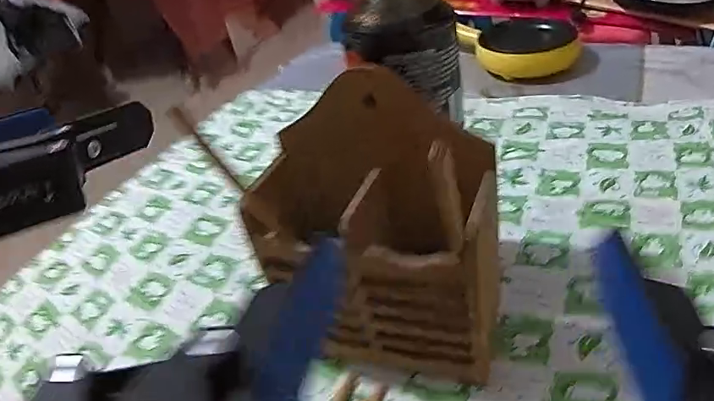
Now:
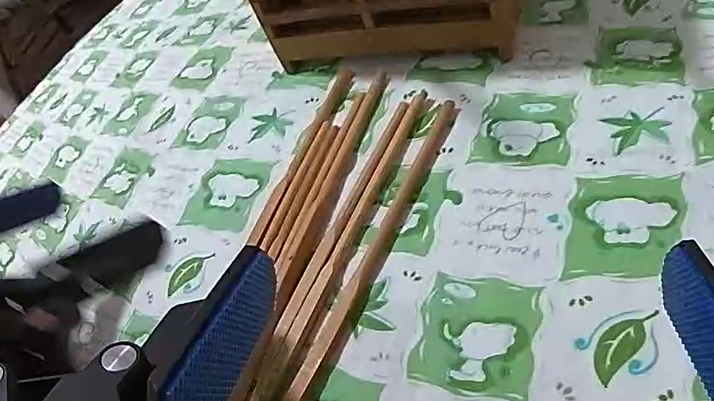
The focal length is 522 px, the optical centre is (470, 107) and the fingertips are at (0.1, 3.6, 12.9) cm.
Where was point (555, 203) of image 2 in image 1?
out of view
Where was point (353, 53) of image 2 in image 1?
[358, 358]
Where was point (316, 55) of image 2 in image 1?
[328, 354]
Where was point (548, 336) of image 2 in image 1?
out of view
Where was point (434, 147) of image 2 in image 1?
out of view
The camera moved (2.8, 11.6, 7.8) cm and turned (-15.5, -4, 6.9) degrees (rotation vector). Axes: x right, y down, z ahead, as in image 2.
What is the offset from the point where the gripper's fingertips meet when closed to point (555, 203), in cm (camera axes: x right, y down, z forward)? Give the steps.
Match in image 1: out of view, so can't triangulate
Depth by eye ≈ 19.3 cm
Right of the camera = (x - centre x) · depth / focal length = (555 - 470) · 19.3 / 522 = 3.1 cm
Down from the camera = (y - centre y) · depth / focal length = (203 - 107) · 19.3 / 522 = 3.5 cm
Offset = (right, down, depth) - fingertips = (3.1, 3.5, 19.3) - (0.1, 3.6, 12.9) = (3.0, -0.1, 6.4) cm
Between the fingers? no
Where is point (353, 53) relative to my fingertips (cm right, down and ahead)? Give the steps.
Match in image 1: (358, 358)
Lens distortion: too large to triangulate
Depth by eye ≈ 28.0 cm
Right of the camera ≈ -6.4 cm
Down from the camera ≈ -3.0 cm
Offset = (right, down, depth) - fingertips = (-6.4, -3.0, 28.0) - (0.1, 3.6, 12.9) = (-6.5, -6.6, 15.1) cm
Between the fingers? no
